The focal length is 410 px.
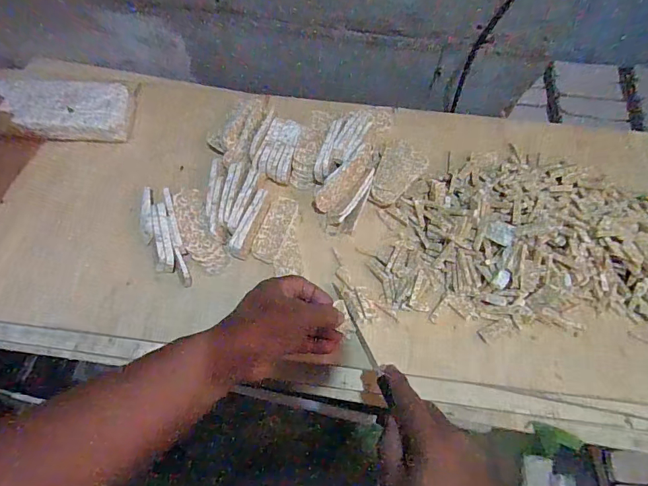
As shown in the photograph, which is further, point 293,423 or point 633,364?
point 633,364

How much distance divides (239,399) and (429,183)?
0.342m

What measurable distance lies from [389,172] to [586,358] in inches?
12.34

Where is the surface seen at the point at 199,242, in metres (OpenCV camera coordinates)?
(-0.149, 0.000, 0.484)

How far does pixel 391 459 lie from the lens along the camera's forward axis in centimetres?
36.0

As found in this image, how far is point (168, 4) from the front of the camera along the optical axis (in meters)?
0.626

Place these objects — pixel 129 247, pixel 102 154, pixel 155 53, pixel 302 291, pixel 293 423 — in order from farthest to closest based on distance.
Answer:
pixel 155 53
pixel 102 154
pixel 129 247
pixel 302 291
pixel 293 423

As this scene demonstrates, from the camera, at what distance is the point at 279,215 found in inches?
20.38

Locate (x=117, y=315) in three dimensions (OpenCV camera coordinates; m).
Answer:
(-0.239, 0.084, 0.469)

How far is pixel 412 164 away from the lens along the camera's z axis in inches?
20.55

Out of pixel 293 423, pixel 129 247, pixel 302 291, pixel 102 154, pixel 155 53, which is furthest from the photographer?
pixel 155 53

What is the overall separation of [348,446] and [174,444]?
150 millimetres

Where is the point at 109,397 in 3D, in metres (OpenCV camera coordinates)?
(-0.157, 0.114, 0.298)

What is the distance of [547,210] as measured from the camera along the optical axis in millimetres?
462

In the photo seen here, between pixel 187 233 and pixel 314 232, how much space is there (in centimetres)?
15.3

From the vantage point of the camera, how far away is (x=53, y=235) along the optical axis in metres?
0.511

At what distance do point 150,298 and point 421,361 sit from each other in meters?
0.321

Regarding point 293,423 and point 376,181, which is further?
point 376,181

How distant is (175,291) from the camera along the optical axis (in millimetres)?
473

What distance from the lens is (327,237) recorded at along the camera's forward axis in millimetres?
509

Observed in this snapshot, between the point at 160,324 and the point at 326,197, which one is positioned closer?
the point at 160,324

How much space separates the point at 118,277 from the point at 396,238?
342 mm

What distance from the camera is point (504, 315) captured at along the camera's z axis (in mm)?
456
